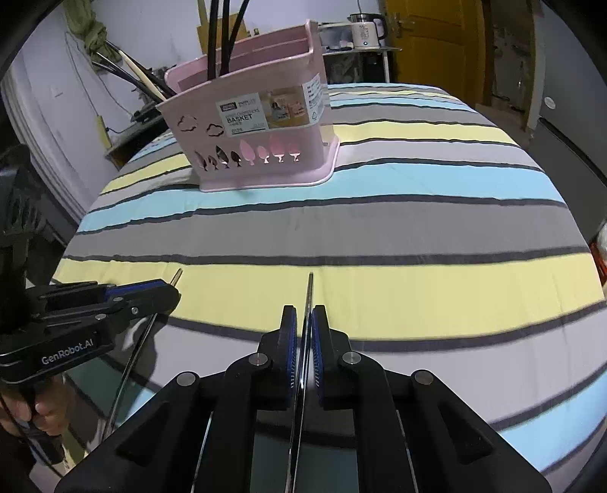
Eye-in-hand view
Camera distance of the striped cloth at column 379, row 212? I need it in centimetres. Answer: 15.8
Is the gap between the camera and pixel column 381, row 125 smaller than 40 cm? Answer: yes
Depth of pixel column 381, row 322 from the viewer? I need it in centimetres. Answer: 11.6
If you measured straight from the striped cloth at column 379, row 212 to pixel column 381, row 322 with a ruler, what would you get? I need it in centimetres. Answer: 7.9
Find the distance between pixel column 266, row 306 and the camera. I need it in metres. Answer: 0.137
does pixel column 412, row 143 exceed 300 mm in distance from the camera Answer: no
